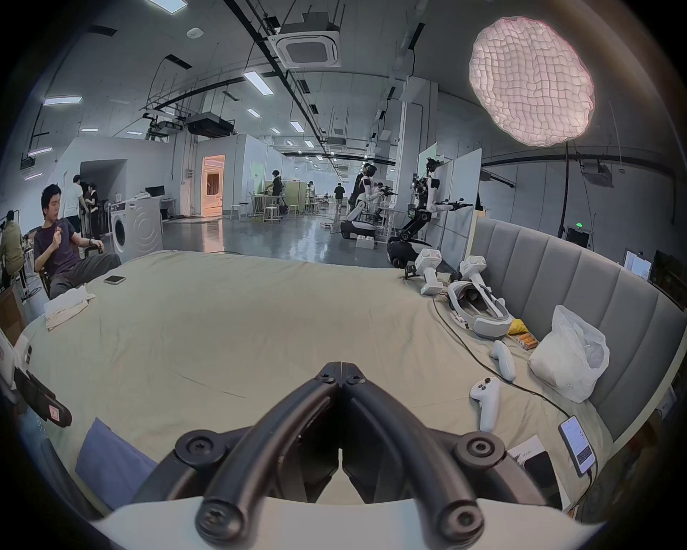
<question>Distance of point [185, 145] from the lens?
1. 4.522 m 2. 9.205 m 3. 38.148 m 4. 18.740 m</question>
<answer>1</answer>
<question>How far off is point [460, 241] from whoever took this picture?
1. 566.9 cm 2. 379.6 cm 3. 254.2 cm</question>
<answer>3</answer>
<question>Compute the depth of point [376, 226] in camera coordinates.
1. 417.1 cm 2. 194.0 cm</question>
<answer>1</answer>
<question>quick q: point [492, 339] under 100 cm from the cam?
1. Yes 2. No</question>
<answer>1</answer>
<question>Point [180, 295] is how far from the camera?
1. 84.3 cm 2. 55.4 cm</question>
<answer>2</answer>
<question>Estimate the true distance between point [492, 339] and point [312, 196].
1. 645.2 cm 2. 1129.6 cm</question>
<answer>1</answer>
